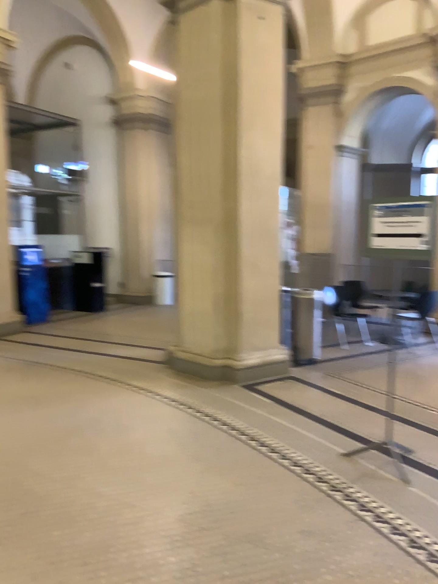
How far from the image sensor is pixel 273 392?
15.9 ft

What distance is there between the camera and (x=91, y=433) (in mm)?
3838

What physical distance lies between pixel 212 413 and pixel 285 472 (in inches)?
46.7

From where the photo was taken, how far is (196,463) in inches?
132

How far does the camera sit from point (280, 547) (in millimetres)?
2463

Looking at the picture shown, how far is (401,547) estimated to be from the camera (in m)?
2.45

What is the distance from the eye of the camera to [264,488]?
119 inches

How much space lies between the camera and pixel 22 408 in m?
4.37

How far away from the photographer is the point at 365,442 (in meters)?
3.68

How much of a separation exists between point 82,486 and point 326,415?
214 cm

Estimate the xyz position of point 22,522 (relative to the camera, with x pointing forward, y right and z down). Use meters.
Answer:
(2.67, -1.07, 1.29)

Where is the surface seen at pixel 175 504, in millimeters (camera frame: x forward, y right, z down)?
(2844, -247, 1272)

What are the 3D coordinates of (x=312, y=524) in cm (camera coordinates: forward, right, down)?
(265, 51, 129)

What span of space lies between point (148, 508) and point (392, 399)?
8.91 ft

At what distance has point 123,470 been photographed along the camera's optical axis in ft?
10.6
